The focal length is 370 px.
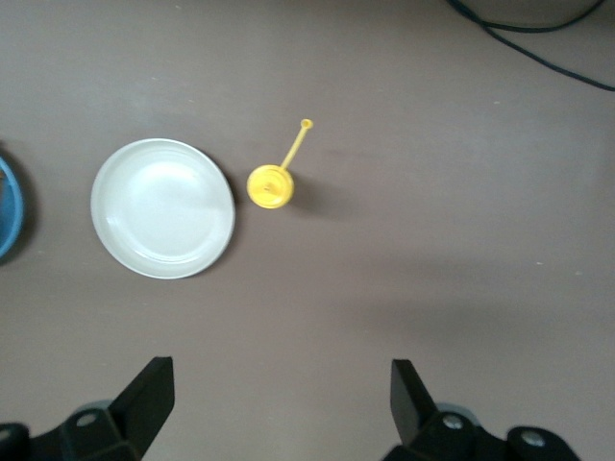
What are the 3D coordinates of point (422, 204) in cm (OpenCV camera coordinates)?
(16.5, -4.1, 54.6)

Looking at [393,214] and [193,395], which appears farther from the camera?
[193,395]

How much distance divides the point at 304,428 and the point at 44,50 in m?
0.682

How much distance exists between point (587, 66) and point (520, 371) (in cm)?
46.6

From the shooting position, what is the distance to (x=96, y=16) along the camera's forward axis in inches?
19.80

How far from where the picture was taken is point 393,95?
1.713 ft

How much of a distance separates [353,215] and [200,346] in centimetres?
31.2

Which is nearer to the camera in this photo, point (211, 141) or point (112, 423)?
point (112, 423)

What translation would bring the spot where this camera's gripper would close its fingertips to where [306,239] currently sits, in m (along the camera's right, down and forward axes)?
(0.005, -0.048, 0.390)

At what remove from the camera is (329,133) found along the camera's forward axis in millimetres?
530

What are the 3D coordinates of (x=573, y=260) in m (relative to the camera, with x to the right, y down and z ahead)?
(0.403, 0.044, 0.564)

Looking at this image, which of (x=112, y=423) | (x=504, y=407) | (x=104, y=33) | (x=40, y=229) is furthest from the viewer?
(x=504, y=407)

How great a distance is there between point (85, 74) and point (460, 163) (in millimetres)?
547

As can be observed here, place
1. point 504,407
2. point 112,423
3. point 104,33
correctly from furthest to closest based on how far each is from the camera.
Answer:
point 504,407, point 104,33, point 112,423

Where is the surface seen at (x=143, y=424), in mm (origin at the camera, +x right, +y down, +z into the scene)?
(-55, 64, 123)

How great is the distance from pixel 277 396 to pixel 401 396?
0.515 meters

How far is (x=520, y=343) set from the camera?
1.916 feet

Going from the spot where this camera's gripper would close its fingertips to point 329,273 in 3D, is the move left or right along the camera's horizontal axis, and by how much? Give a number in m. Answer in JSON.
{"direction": "right", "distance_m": 0.040}

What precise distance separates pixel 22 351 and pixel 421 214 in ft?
2.141

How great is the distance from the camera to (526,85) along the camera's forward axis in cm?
52.3

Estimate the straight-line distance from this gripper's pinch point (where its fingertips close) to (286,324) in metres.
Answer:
0.421

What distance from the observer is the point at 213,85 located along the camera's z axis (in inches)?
20.41

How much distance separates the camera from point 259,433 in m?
0.607

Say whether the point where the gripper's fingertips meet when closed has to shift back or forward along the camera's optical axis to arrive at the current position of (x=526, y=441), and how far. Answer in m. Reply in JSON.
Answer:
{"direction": "back", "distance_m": 0.069}

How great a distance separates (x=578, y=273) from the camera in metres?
0.567

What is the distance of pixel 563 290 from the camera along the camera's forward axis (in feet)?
1.874
